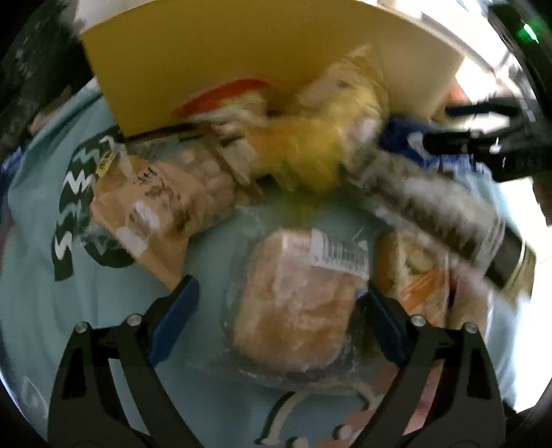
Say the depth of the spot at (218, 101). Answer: About 115mm
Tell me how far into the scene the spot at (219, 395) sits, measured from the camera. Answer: About 84mm
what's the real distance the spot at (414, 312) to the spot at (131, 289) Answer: About 165mm
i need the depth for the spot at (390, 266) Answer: About 111mm
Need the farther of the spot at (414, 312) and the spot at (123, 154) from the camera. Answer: The spot at (123, 154)
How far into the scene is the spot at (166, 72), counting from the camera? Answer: About 96mm
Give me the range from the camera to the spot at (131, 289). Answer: About 104mm
